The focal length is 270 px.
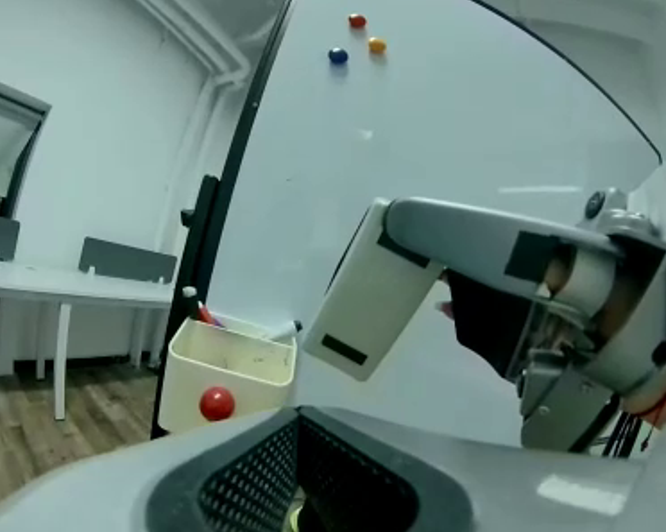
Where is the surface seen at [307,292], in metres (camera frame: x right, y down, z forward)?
(-0.031, 0.033, 0.329)

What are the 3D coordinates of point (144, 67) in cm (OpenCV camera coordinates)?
(-136.9, -156.5, 149.0)

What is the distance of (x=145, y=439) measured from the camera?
1094 mm

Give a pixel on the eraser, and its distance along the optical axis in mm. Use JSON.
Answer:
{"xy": [367, 307], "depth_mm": 164}

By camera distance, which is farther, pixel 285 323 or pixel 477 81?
pixel 477 81

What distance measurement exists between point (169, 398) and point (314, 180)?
0.297m

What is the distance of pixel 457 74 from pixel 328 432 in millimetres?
528

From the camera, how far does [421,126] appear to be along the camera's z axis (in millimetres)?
369

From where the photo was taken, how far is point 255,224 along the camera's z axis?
0.323 metres

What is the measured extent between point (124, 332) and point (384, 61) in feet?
7.931

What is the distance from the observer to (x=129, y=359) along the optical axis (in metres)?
1.830

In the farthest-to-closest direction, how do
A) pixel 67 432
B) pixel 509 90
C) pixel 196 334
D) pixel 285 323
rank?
pixel 67 432
pixel 509 90
pixel 285 323
pixel 196 334

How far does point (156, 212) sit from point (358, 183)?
2165 millimetres

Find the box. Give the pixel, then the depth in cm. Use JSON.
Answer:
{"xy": [230, 373], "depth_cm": 21.4}

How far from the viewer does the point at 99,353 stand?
1562 mm

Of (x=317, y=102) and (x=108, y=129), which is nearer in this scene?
(x=317, y=102)

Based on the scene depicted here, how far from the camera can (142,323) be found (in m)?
1.852

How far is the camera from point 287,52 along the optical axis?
1.116ft

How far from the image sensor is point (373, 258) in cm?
15.6
